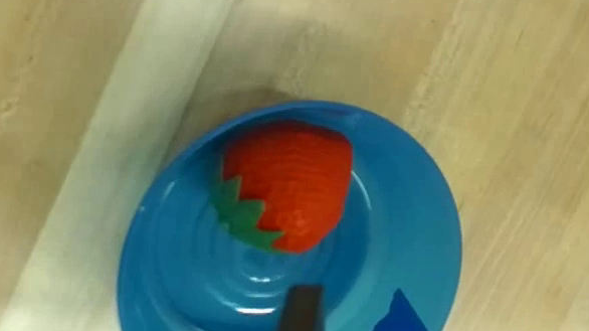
the red toy strawberry at (303,177) camera distance: 0.25m.
point (168,141) camera distance: 0.27m.
camera range to point (491,182): 0.32m.
the blue bowl at (403,206) range from camera: 0.28m.
point (163,187) distance to camera: 0.25m.
est. distance point (334,71) to the blue bowl at (403,206): 0.06m.
point (546,138)–the red toy strawberry at (303,177) distance: 0.14m.
